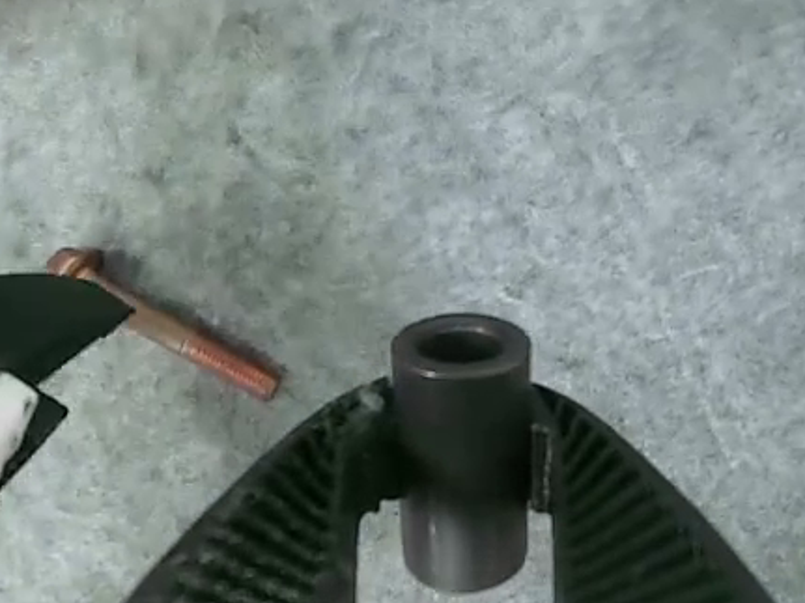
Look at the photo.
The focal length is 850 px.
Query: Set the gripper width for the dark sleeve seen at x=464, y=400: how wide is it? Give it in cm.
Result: 1.9 cm
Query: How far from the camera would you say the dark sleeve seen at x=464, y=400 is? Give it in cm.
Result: 11.9 cm
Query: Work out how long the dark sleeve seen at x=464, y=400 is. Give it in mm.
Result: 43 mm
